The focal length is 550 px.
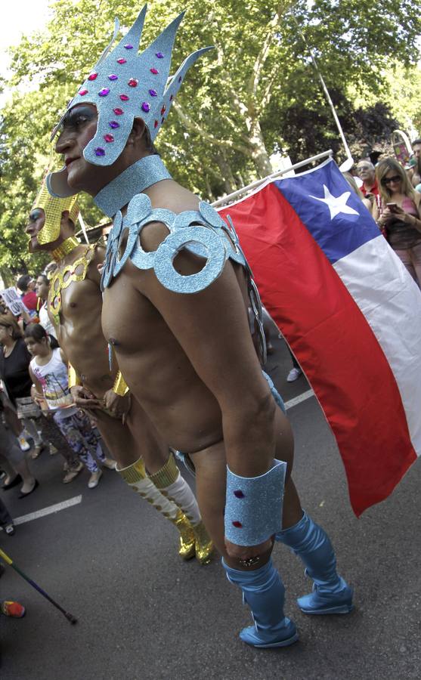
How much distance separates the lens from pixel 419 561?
95.8 inches

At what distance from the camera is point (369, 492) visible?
8.06 feet

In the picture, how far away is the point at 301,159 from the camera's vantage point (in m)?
30.8

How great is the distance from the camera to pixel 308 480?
3.49m

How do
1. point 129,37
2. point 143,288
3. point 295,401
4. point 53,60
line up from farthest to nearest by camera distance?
point 53,60 > point 295,401 > point 129,37 > point 143,288

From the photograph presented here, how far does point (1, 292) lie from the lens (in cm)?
769

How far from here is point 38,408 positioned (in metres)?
5.74

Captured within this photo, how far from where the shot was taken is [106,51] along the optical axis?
185cm

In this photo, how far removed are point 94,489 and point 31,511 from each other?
2.10ft

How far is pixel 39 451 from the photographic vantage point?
6762mm

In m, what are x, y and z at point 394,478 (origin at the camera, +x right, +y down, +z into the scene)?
(0.84, 0.64, 2.51)

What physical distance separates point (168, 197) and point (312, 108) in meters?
27.1

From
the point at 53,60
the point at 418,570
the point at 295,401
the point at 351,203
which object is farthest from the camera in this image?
the point at 53,60

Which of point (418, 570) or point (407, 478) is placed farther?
point (407, 478)

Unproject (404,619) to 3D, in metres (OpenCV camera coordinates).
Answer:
(0.77, 1.11, 2.16)

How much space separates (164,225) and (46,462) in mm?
5476

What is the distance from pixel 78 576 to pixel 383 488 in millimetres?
2121

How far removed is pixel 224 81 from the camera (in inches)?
776

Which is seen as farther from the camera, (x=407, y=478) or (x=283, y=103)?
(x=283, y=103)

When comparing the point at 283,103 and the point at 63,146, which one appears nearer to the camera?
the point at 63,146

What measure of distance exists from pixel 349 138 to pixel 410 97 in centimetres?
3400

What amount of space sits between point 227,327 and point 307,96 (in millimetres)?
25924

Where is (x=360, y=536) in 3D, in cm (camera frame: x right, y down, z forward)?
(75, 99, 276)
